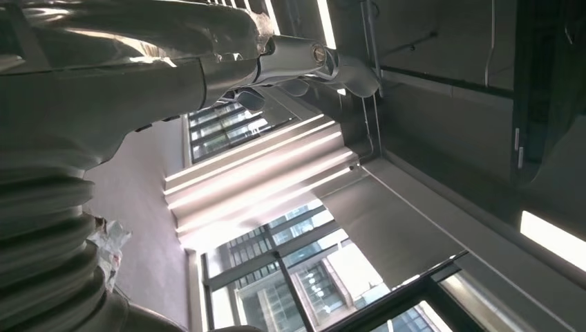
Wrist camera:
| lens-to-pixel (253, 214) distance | 403 cm |
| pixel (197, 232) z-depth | 385 cm |
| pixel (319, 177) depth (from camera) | 419 cm |
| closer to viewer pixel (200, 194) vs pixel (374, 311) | Pixel (374, 311) |
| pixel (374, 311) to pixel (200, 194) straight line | 253 cm |
